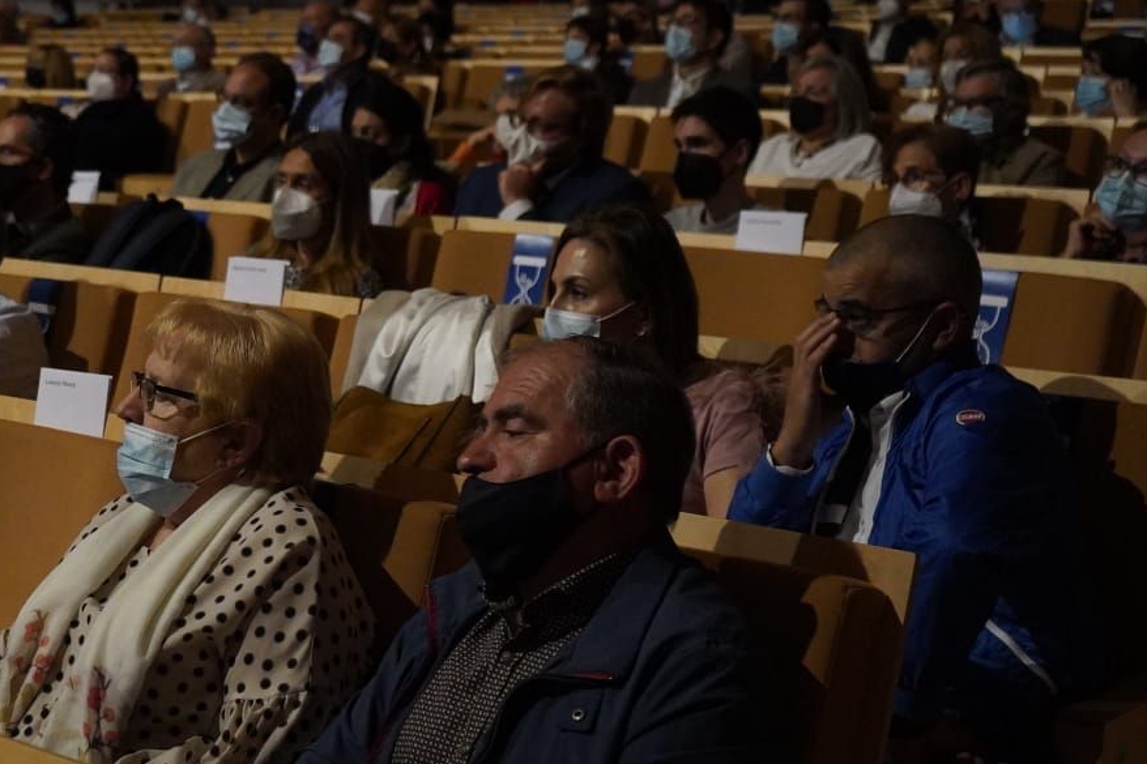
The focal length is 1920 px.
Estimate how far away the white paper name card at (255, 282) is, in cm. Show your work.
Edge pixels: (223, 282), (286, 282)
True size ≈ 11.6 cm
Size in the image = 286 − 223 = 63 px
Depth = focal length × true size ÷ size in the image = 1920 × 11.6 ÷ 63 = 353.5 cm
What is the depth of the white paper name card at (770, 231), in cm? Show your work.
Edge pixels: (736, 227), (804, 234)
True size ≈ 13.1 cm
Size in the image = √((804 − 736)² + (234 − 227)²) = 68 px
Depth = focal length × true size ÷ size in the image = 1920 × 13.1 ÷ 68 = 369.9 cm
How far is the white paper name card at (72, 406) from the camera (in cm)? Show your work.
Edge pixels: (36, 396), (108, 405)
True size ≈ 9.6 cm
Size in the image = √((108 − 36)² + (405 − 396)²) = 73 px
Depth = focal length × true size ÷ size in the image = 1920 × 9.6 ÷ 73 = 252.5 cm
